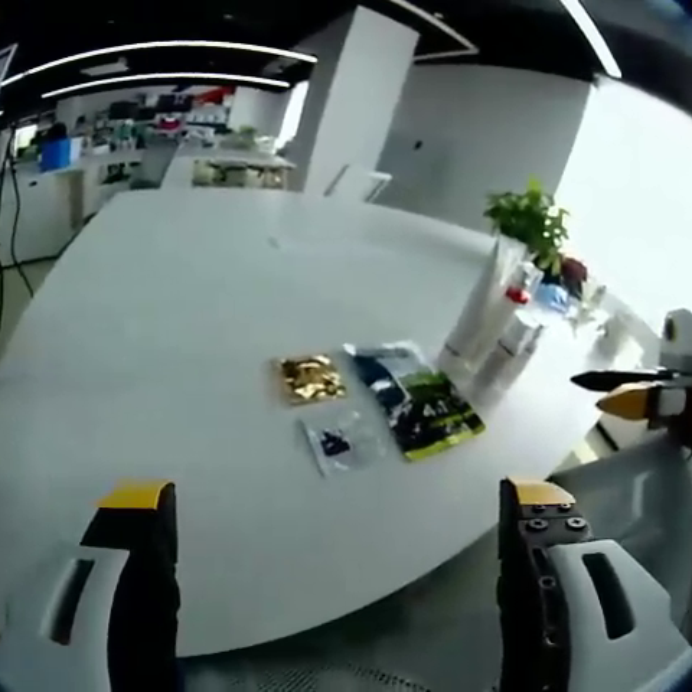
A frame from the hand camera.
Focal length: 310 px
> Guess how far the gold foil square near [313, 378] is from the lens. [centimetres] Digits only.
31.4
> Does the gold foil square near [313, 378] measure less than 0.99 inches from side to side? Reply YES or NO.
NO.
